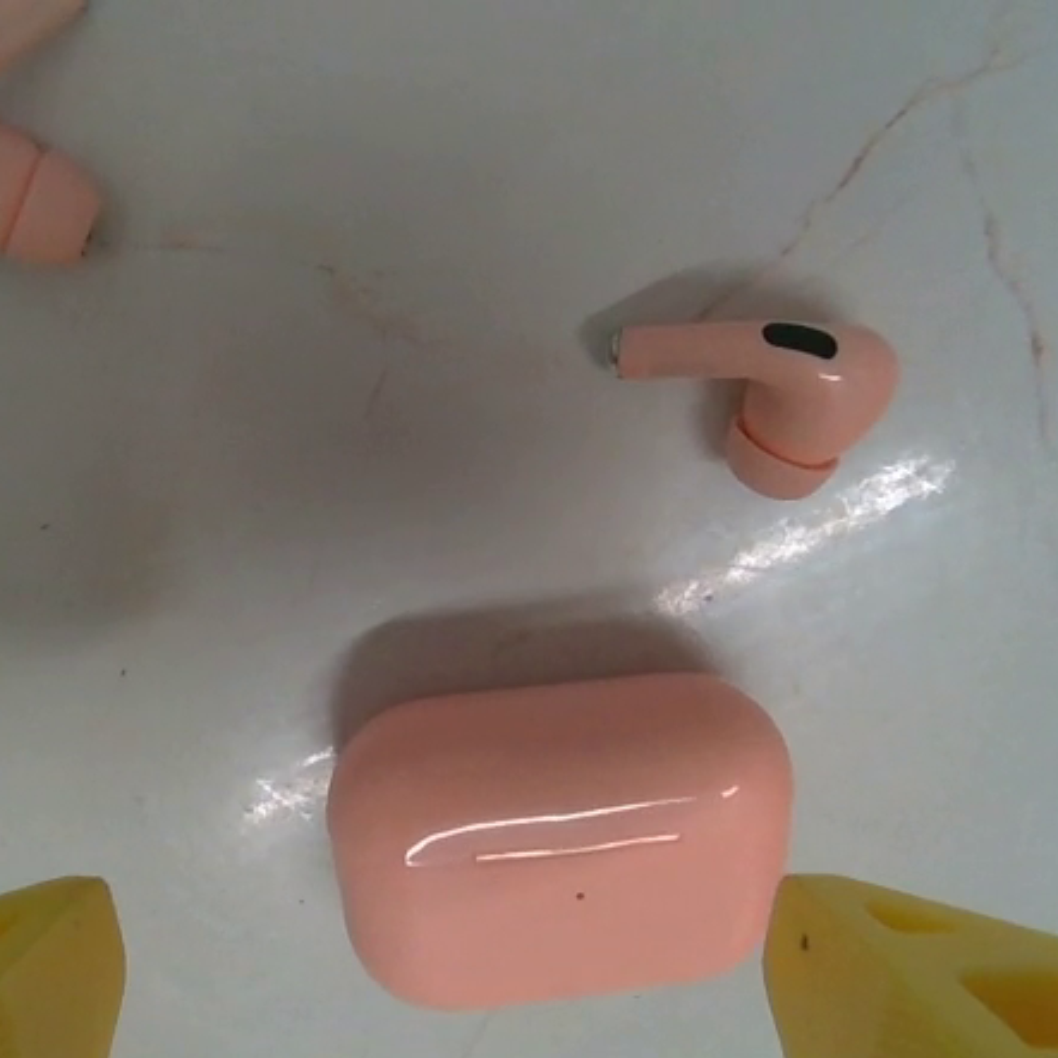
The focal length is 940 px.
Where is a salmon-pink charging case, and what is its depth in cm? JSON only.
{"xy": [580, 838], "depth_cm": 11.4}
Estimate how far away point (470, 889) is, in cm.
11.5
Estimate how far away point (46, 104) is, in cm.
10.0
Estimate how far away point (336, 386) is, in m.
0.11
